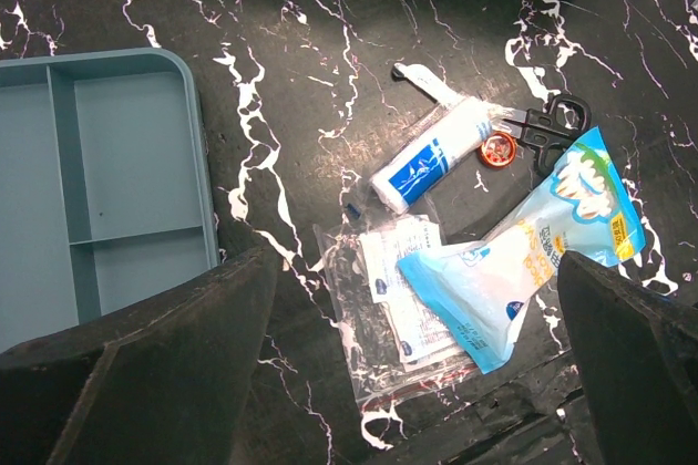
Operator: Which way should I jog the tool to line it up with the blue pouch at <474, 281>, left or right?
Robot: right
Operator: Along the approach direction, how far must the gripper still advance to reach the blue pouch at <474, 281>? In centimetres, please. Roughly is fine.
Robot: about 6 cm
